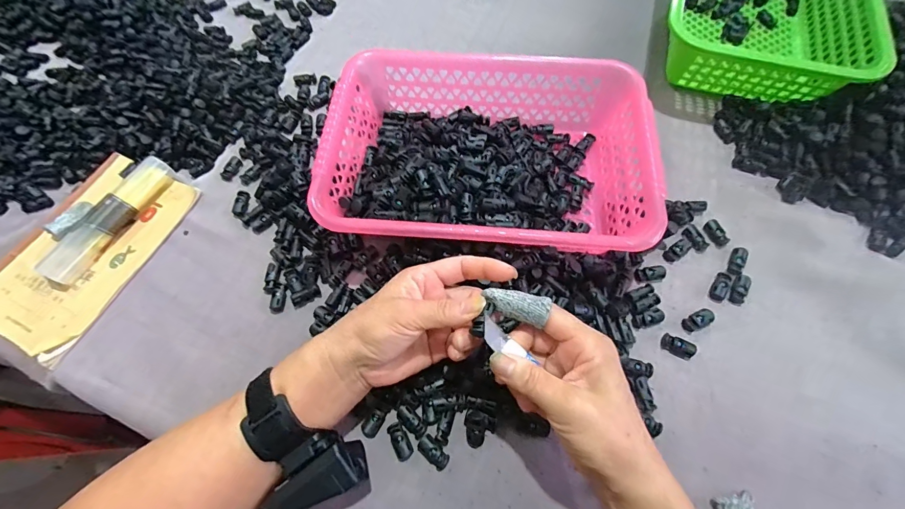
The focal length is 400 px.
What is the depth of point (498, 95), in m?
0.36
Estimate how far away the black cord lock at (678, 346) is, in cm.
35.7
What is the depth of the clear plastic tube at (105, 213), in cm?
41.9
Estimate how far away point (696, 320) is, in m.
0.36
